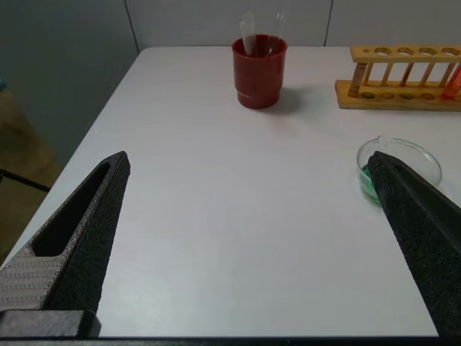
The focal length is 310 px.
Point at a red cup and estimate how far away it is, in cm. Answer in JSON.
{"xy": [259, 71], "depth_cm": 44.6}
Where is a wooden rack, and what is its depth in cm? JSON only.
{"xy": [363, 94], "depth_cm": 48.7}
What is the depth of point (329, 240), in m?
0.332
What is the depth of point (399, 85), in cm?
49.9
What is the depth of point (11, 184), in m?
1.488
